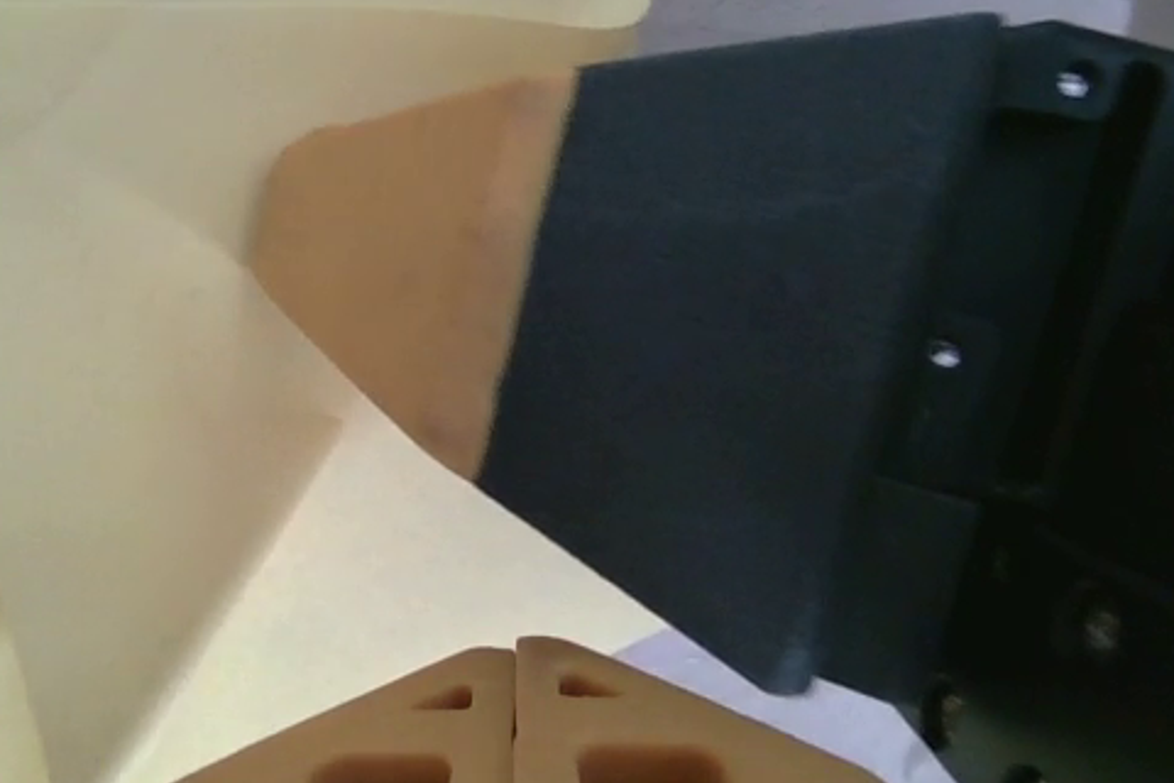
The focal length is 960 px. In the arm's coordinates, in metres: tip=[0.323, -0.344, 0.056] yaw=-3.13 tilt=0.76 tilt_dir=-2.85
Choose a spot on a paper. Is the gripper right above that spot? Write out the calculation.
Paper: pixel (96, 245)
Spot straight below the gripper: (309, 548)
Gap right in the image ≈ -0.024 m
Gap up in the image ≈ 0.041 m
Image right, in the arm's axes = (cos(yaw), sin(yaw)) = (cos(-3.13), sin(-3.13)) = (-1.000, -0.012)
Image up, in the arm's axes = (-sin(yaw), cos(yaw)) = (0.012, -1.000)
Move = gap right · image right + gap up · image up = -0.024 · (-1.000, -0.012) + 0.041 · (0.012, -1.000) = (0.024, -0.041) m
New position = tip + move = (0.323, -0.344) + (0.024, -0.041) = (0.347, -0.385) m
Length of the move = √(0.024² + (-0.041)²) = 0.048 m
Lined up (within 0.02 m)? 0.048 ≥ 0.02, so no
